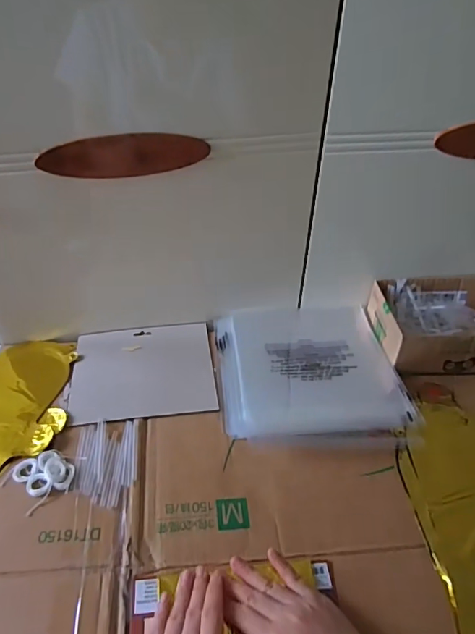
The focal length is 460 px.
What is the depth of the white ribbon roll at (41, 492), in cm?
51.0
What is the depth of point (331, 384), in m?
0.62
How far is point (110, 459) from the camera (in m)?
0.54
